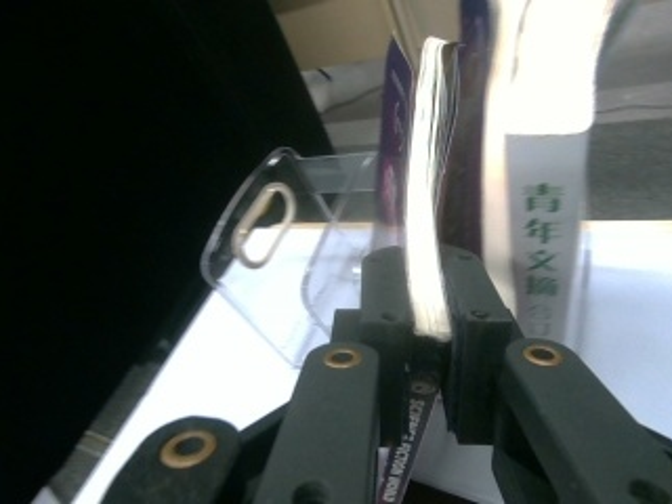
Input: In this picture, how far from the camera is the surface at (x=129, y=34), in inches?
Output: Maybe 49.0 inches.
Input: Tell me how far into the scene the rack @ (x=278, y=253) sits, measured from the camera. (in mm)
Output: 398 millimeters or so.
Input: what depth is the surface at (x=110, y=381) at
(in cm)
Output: It's about 133.3 centimeters away.
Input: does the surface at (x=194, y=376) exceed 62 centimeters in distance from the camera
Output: no
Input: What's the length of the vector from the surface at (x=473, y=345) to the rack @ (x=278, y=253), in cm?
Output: Close to 33.3 centimeters.
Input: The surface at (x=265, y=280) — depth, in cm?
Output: 38.3 centimeters.
